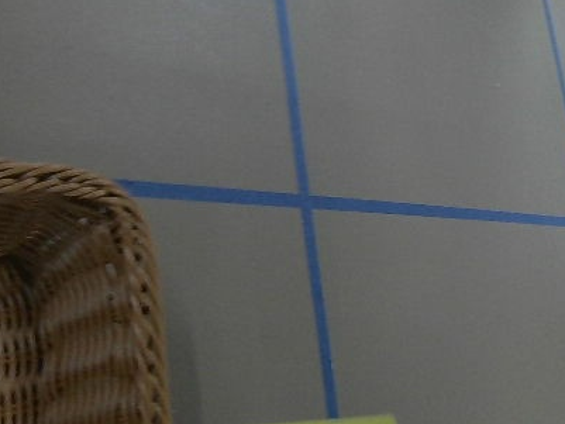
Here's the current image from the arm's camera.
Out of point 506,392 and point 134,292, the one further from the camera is point 506,392.
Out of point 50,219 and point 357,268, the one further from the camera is point 357,268.
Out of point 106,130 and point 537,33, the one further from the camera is point 537,33.
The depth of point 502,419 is 20.6 inches.
